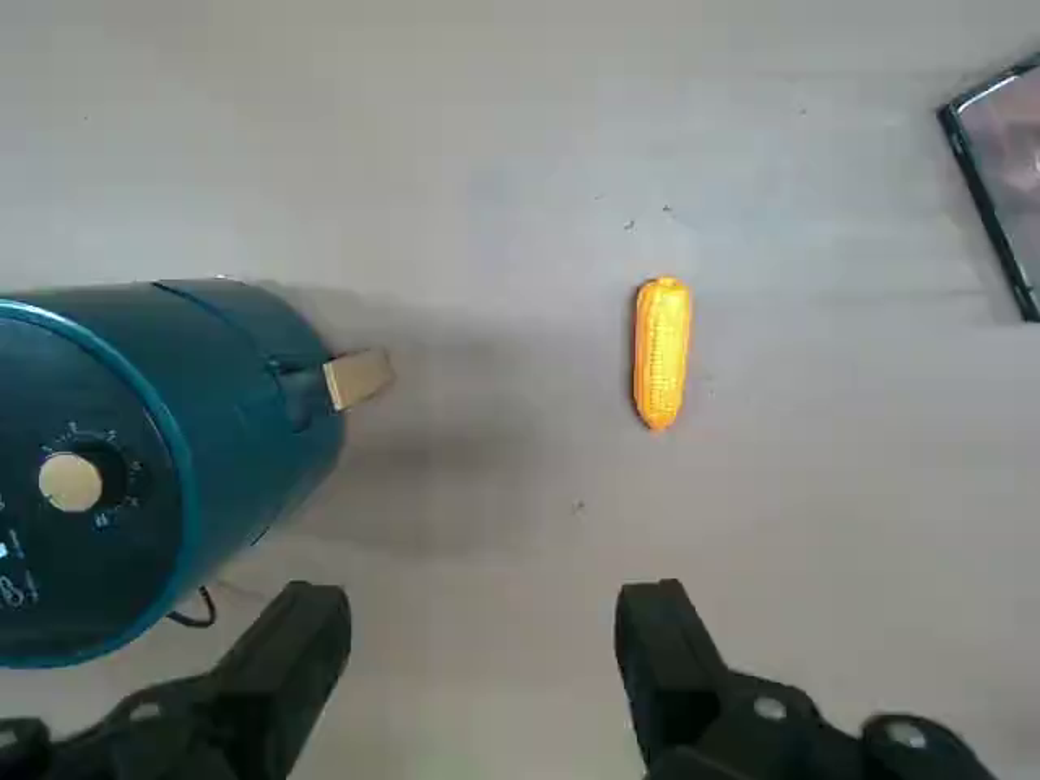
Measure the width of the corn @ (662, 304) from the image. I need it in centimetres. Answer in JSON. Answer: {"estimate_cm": 4.3}
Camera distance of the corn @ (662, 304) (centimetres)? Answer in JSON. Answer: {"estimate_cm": 53.1}
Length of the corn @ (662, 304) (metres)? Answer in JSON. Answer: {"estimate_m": 0.133}
